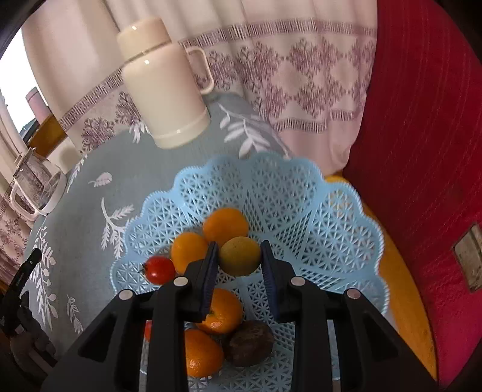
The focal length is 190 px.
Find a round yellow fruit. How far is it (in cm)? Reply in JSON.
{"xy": [240, 256], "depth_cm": 10.8}
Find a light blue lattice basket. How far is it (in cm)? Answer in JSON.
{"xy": [315, 225], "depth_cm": 15.0}
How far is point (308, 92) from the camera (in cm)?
54.5
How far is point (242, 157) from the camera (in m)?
0.246
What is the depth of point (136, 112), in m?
0.460
